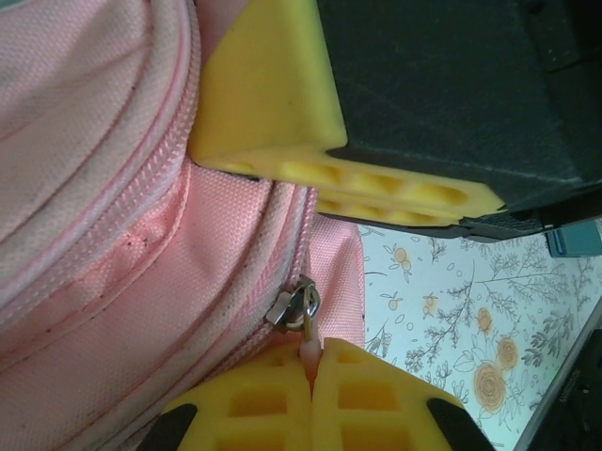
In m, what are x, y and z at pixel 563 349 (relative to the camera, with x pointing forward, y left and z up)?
(0.374, -0.268, -0.127)

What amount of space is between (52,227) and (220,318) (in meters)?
0.034

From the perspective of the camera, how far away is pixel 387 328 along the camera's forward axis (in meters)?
0.279

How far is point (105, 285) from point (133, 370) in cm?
1.8

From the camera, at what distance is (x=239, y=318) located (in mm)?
75

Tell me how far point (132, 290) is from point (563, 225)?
0.302ft

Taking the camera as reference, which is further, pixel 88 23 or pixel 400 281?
pixel 400 281

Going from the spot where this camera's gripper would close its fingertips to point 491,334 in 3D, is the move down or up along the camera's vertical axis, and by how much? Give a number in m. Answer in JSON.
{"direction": "down", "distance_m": 0.065}

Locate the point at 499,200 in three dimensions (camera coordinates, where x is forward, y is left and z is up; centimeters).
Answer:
(6.2, -3.3, 0.4)

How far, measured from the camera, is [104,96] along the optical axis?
0.064 meters

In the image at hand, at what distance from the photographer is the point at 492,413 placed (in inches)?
12.02

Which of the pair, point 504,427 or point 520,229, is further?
point 504,427

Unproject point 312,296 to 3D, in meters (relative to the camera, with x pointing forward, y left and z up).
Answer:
(0.081, -0.002, -0.015)

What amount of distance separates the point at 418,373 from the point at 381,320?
0.168ft

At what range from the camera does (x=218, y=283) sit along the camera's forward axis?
75 mm

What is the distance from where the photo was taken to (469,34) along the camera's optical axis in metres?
0.054

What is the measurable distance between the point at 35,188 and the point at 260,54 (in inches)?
1.71

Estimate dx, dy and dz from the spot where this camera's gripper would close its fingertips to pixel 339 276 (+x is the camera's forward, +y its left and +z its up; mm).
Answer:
(14, -8, 19)

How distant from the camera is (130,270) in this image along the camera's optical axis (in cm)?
7.6

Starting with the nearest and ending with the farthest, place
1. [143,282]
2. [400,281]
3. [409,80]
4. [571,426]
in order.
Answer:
[409,80] < [143,282] < [400,281] < [571,426]

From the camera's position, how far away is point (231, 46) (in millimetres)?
66

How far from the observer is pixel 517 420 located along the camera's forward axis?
0.316 meters

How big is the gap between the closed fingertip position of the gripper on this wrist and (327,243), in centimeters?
3.3

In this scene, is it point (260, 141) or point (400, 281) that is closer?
point (260, 141)

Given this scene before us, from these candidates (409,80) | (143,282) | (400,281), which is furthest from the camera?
(400,281)

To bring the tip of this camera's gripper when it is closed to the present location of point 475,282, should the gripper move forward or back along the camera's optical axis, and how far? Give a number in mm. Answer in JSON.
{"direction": "forward", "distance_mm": 244}
